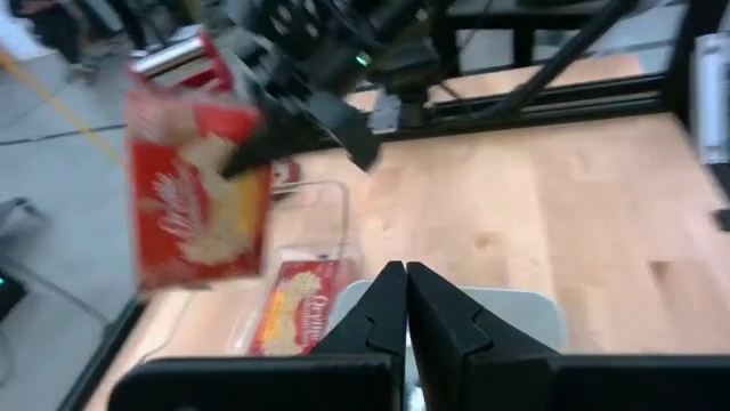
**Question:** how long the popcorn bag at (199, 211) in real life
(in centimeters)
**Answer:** 14.6 cm

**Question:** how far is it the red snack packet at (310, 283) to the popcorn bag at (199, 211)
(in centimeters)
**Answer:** 18.6 cm

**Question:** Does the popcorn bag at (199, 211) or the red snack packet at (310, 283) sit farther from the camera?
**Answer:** the red snack packet

